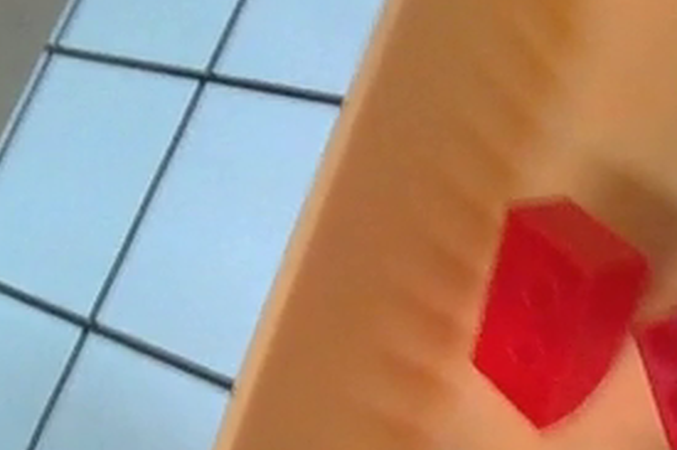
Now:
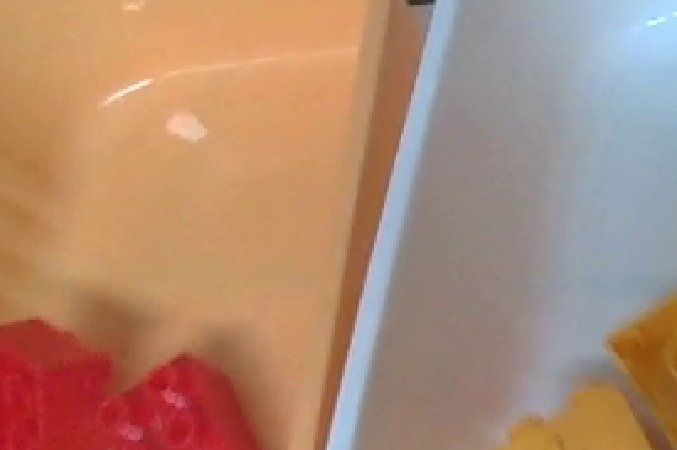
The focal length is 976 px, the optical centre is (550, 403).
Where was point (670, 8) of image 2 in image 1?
out of view
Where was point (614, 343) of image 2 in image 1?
out of view
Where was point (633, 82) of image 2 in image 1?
out of view
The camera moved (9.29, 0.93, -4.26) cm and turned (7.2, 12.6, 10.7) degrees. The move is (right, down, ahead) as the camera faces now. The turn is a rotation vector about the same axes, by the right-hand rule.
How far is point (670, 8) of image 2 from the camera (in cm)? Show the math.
In image 1: out of view, so can't triangulate
Estimated depth ≈ 26.3 cm
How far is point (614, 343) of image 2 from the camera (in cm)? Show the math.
In image 1: out of view, so can't triangulate
Estimated depth ≈ 22.5 cm
